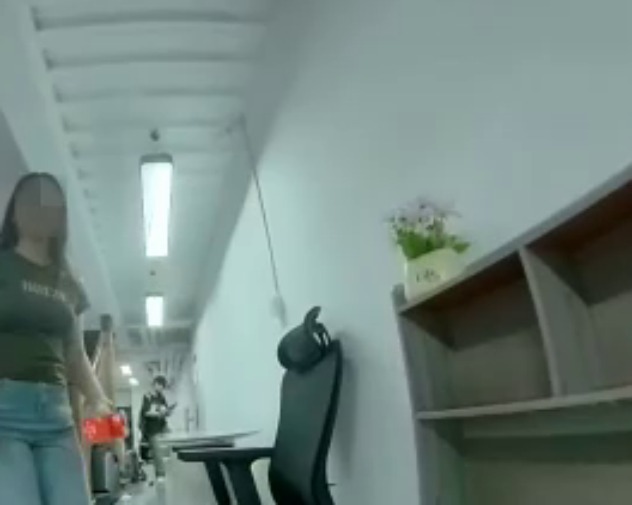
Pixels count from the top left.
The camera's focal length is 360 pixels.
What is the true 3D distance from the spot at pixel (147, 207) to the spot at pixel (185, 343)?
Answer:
The vector from the spot at pixel (147, 207) to the spot at pixel (185, 343) has a length of 2.08 m.
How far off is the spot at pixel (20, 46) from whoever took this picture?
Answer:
The scene depth at the spot at pixel (20, 46) is 1.24 m.
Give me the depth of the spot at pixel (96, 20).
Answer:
The estimated depth of the spot at pixel (96, 20) from the camera is 1.54 m.
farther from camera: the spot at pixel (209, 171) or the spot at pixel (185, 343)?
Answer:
Of the spot at pixel (209, 171) and the spot at pixel (185, 343), the one with the larger depth is the spot at pixel (185, 343).
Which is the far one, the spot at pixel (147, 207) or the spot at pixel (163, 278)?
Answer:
Between the spot at pixel (147, 207) and the spot at pixel (163, 278), the one lying at greater depth is the spot at pixel (163, 278).
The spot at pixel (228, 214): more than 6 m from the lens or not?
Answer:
No
